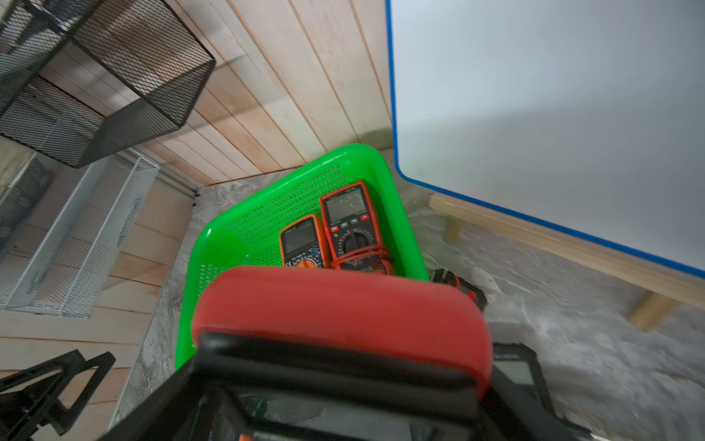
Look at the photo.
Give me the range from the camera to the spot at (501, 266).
It's about 30.6 cm away.
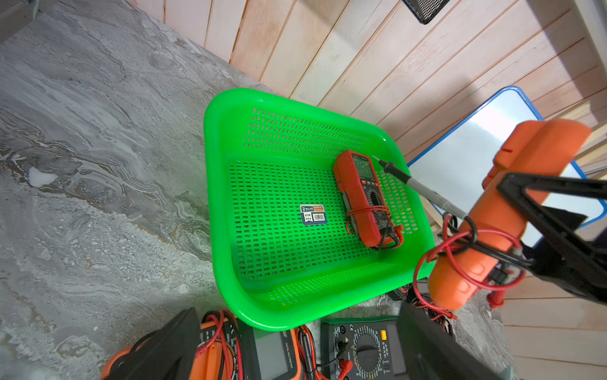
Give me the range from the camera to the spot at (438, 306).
It's about 18.2 cm away.
